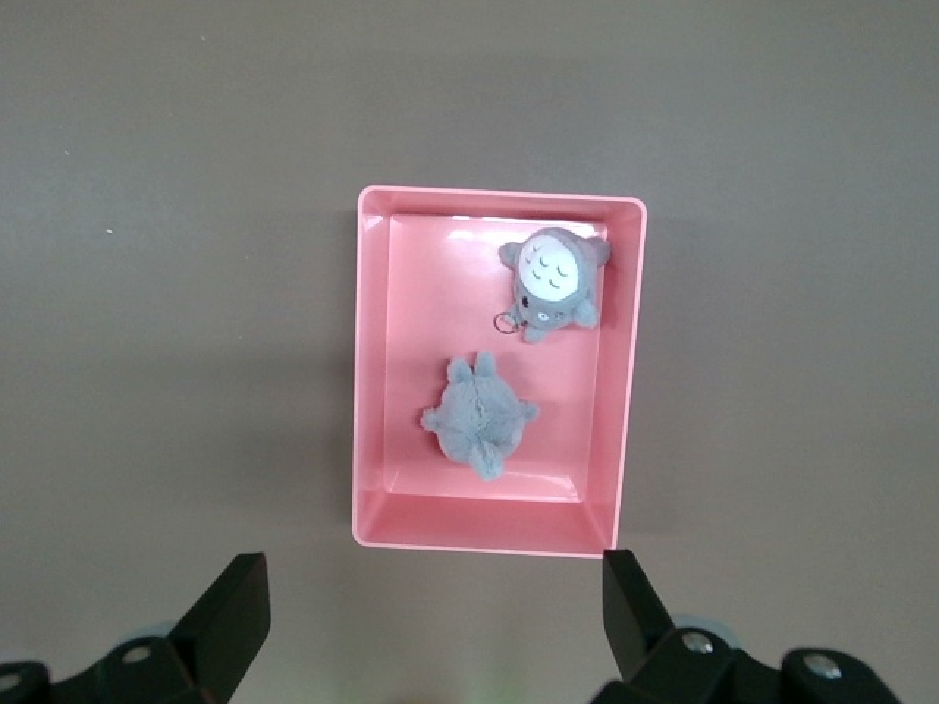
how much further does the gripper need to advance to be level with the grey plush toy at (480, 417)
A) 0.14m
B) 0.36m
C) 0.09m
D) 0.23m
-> B) 0.36m
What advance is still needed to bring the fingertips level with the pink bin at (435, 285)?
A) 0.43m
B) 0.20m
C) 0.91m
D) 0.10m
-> A) 0.43m
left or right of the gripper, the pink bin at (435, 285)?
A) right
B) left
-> B) left
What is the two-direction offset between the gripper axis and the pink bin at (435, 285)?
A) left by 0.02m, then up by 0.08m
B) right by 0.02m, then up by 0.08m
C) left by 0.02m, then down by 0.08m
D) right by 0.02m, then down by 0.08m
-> A) left by 0.02m, then up by 0.08m
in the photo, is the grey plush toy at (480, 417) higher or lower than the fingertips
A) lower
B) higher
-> B) higher
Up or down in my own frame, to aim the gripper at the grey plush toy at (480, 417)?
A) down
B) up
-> A) down
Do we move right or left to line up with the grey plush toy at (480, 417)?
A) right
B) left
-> A) right
